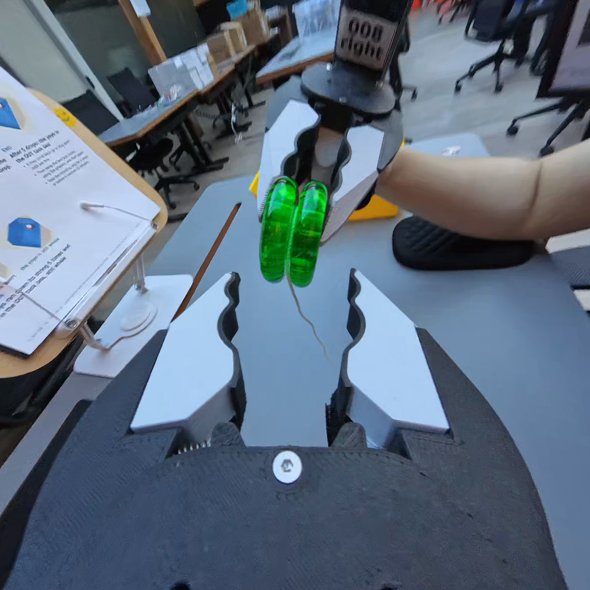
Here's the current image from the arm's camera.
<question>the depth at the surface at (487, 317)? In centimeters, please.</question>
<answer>31.3</answer>
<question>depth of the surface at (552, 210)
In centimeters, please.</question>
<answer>29.3</answer>
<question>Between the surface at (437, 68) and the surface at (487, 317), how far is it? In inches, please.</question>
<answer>170.4</answer>
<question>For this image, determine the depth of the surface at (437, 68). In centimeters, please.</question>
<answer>313.1</answer>
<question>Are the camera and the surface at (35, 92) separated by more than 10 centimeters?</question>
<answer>Yes.</answer>
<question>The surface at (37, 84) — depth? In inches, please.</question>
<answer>129.1</answer>
